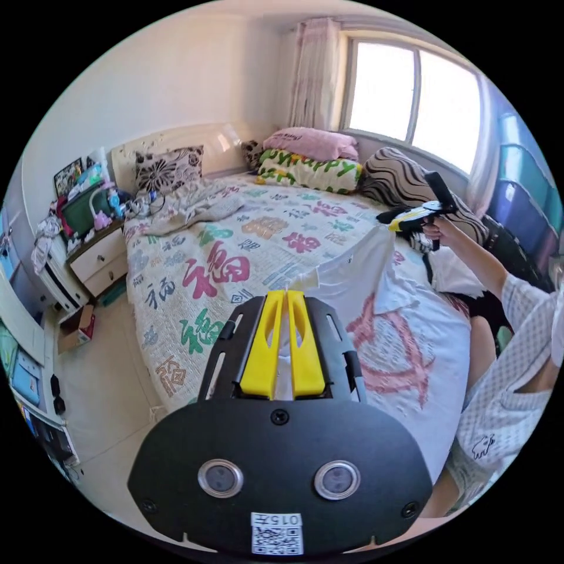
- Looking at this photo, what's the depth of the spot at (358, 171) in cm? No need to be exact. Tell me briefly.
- About 103 cm.
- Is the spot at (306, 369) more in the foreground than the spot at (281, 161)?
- yes
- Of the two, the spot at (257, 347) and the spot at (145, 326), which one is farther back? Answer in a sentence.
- The spot at (145, 326) is the farther one.
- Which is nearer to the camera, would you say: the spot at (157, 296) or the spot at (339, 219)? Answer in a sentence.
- The spot at (157, 296) is closest.
